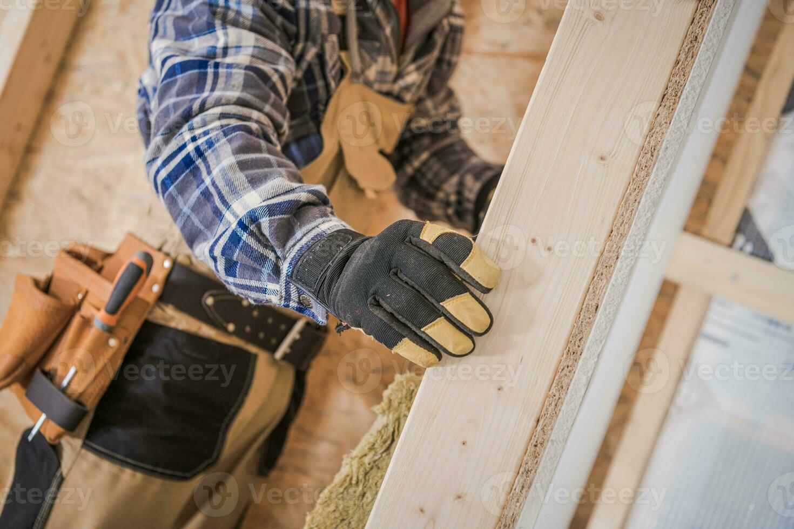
I need the width of the black and tan work glove at pixel column 404, row 287. Round it. Don't use digits.
eleven centimetres

How far does the screwdriver at pixel column 112, row 309 extend at its longest? Round it. Don't use digits.
twenty-eight centimetres

what depth is the glove cuff at pixel column 324, row 263 at
Round it. Don't use digits.
fifty centimetres

